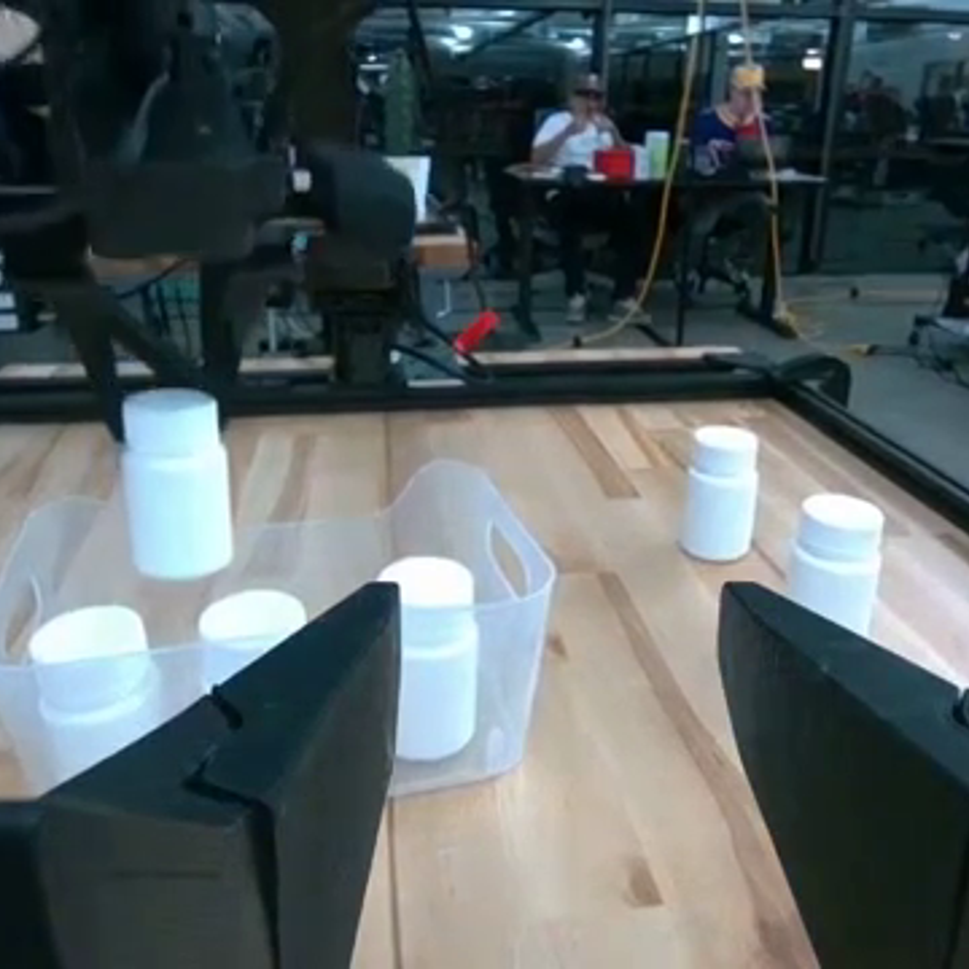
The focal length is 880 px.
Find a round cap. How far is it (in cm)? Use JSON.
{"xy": [168, 415], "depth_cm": 33.3}
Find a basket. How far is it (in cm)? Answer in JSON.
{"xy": [450, 520], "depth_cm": 42.0}
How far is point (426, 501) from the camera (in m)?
0.43
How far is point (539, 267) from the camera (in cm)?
467.6
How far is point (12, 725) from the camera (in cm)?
29.1
